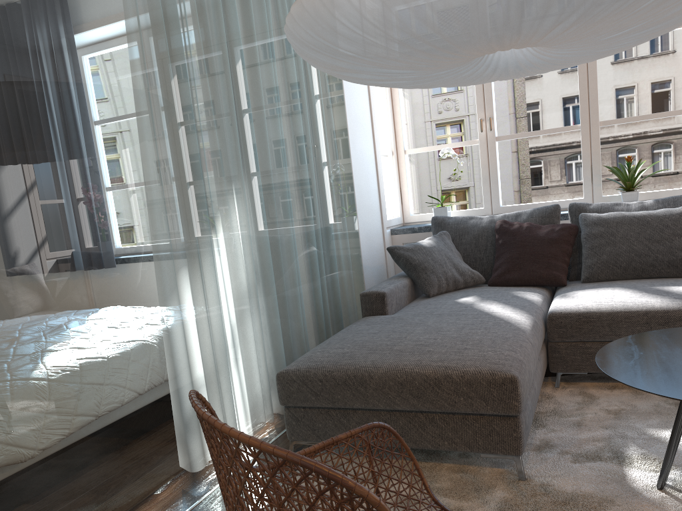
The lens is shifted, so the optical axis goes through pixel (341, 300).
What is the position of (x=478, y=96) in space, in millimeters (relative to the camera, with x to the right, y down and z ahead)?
(991, -1464, 4245)

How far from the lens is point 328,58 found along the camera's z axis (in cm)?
191

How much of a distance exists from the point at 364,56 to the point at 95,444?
1.44 meters

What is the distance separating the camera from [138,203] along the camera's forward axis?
6.53 feet

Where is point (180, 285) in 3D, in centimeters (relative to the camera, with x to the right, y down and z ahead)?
(-59, -5, 217)

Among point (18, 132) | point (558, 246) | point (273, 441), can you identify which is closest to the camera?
point (18, 132)

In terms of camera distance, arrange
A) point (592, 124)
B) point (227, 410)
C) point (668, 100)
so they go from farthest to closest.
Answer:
1. point (668, 100)
2. point (592, 124)
3. point (227, 410)

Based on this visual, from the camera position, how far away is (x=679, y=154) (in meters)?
49.7

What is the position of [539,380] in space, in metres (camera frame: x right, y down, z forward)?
(0.87, 0.35, 2.57)

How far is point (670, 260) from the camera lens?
318 centimetres

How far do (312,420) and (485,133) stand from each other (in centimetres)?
280

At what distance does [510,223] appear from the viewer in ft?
12.0

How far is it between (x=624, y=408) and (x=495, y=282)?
45.8 inches

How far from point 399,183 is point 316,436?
273cm

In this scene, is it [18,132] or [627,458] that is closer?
[18,132]

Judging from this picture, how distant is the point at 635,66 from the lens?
50.6 metres

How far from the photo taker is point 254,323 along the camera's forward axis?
2.62m

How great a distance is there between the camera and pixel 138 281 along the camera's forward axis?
1.98 meters

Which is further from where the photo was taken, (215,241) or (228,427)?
(215,241)

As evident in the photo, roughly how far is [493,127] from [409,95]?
60803mm

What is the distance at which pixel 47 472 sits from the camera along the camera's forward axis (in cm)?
163

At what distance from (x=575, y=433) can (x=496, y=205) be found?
2304 mm
